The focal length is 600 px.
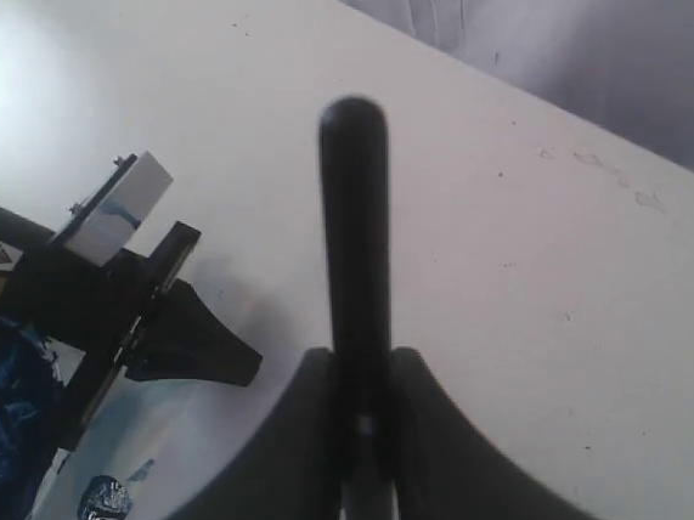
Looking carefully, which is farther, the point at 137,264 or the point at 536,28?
the point at 536,28

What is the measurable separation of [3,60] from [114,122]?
20.3cm

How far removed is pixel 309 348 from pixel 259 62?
0.287 meters

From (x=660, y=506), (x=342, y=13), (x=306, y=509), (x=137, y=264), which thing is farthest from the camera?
(x=342, y=13)

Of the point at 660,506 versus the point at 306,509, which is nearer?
the point at 306,509

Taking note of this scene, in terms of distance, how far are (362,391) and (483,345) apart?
28.1 cm

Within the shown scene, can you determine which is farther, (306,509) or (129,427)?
(129,427)

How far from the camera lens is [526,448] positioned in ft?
1.103

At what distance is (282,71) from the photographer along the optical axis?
0.532 m

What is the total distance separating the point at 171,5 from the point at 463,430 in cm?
63.8

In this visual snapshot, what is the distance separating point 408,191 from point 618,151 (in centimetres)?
14.5

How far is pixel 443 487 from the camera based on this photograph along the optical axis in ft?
0.238

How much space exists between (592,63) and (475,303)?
245 millimetres

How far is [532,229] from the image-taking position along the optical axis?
0.398 m

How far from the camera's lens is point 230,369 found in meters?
0.371

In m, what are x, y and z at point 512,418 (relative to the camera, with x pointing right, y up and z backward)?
(0.094, -0.090, -0.346)

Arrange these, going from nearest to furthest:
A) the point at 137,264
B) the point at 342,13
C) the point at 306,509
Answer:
the point at 306,509
the point at 137,264
the point at 342,13

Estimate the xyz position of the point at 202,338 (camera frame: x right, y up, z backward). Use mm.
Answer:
(-86, -46, -359)

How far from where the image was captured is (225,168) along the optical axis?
0.491 metres

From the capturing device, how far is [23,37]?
0.657 m

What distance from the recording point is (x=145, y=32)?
0.609m

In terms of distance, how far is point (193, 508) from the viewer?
7.1 cm

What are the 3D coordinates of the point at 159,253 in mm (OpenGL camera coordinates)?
(-120, 4, -385)
